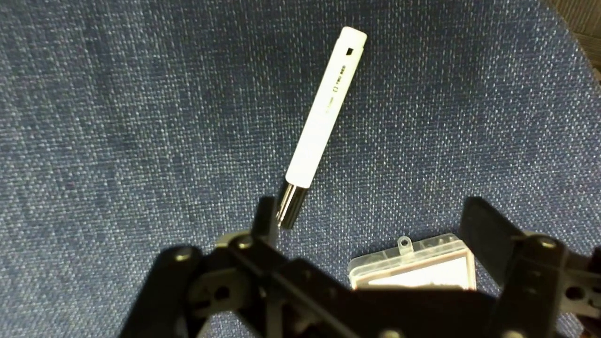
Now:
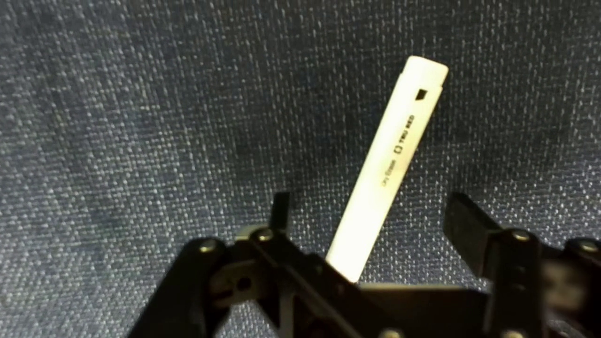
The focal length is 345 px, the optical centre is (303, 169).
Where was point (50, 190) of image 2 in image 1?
[77, 119]
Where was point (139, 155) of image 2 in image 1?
[149, 92]
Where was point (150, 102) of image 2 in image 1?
[161, 52]
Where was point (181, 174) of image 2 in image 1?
[181, 108]
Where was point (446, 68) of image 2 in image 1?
[366, 36]
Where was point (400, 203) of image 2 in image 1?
[338, 134]
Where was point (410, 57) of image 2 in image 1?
[344, 27]
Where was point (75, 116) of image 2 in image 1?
[102, 60]
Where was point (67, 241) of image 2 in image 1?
[87, 161]
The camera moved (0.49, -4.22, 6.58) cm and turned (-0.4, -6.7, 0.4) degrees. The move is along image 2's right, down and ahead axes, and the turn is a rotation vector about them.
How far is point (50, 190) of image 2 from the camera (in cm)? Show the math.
Match in image 1: (77, 119)
Lens distortion: small
Corrected for the turn = (77, 119) rotated by (0.4, 6.7, -0.4) degrees = (130, 121)
Shift in x = 130 - 50 = 80 px
Pixels from centre = 130 - 303 = -173 px
Depth = (focal length * move right - pixels from centre * move ahead) / shift = (345 * 0.49 - (-173) * 6.58) / 80 = (169.05 - (-1138.34)) / 80 = 1307.39 / 80 = 16.3 cm
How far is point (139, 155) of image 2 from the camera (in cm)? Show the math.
Match in image 1: (149, 92)
Lens distortion: small
Corrected for the turn = (149, 92) rotated by (0.4, 6.7, -0.4) degrees = (194, 94)
Shift in y = 94 - 155 = -61 px
Pixels from centre = 94 - 169 = -75 px
Depth = (focal length * move down - pixels from centre * move ahead) / shift = (345 * (-4.22) - (-75) * 6.58) / (-61) = (-1455.9 - (-493.5)) / (-61) = -962.4 / (-61) = 15.8 cm
